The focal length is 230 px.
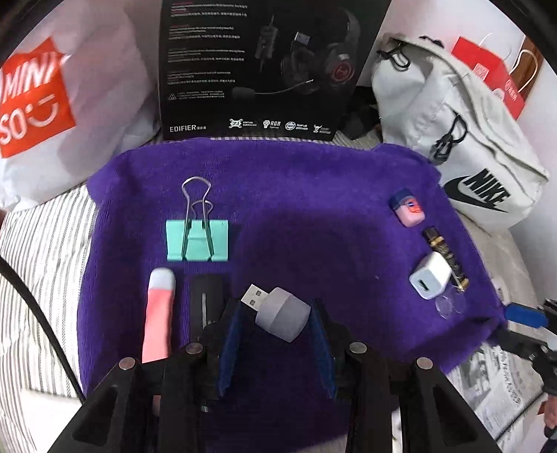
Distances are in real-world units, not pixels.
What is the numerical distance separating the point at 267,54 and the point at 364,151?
5.36 inches

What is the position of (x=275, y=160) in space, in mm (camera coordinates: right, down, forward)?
(-3, -57, 190)

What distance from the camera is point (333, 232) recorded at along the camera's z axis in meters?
0.18

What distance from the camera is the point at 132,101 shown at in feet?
0.51

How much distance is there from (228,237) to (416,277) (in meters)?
0.16

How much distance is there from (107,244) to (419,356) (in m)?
0.23

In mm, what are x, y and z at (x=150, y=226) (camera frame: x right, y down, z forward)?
(-92, -2, 147)

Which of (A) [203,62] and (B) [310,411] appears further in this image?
(A) [203,62]

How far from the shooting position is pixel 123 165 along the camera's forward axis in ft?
0.46

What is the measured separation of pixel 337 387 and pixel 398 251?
0.528 ft

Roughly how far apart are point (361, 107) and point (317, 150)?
187mm

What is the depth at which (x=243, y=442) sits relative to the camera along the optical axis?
82 mm

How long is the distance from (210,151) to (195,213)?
0.05 meters

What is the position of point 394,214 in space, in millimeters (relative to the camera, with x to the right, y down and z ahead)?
(120, -15, 215)

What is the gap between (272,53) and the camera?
0.17 meters

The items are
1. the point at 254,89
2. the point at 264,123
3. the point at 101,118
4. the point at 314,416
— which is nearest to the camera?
the point at 314,416

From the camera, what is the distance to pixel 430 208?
0.23 metres

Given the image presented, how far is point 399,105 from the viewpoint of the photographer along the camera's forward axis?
23.9 centimetres

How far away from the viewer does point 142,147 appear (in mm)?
153

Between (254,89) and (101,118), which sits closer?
(101,118)

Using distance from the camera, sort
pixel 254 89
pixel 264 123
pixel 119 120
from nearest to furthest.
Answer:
pixel 119 120 < pixel 254 89 < pixel 264 123

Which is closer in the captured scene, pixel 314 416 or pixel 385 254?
pixel 314 416

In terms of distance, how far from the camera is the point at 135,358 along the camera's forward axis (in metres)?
0.09
